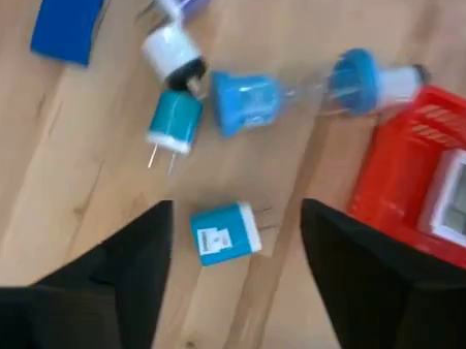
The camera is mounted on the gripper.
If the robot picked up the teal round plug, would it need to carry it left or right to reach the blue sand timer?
right
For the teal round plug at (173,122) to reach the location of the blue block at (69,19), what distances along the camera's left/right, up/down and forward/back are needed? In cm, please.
6.9 to the left, 6.9 up, 1.2 forward
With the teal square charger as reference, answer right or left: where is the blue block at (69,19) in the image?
left
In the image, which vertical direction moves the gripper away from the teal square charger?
up
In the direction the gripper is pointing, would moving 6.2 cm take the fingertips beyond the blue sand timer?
No
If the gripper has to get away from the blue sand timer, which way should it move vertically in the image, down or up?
down
